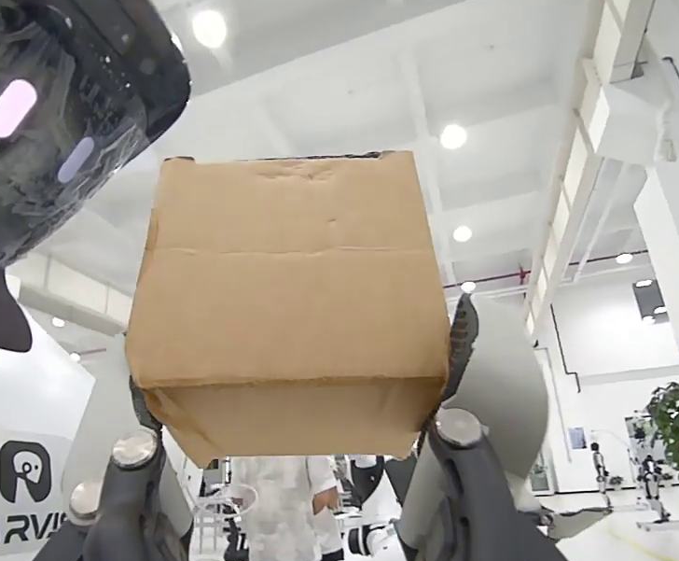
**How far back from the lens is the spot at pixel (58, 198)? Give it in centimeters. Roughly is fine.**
About 31 centimeters

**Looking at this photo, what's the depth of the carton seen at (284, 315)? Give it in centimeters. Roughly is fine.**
About 10 centimeters

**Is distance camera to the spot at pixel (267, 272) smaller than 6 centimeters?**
No

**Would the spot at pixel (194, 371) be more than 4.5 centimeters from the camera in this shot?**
Yes

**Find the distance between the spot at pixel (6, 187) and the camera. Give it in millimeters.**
About 284 millimeters

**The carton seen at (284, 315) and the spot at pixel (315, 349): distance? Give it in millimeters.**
About 11 millimeters

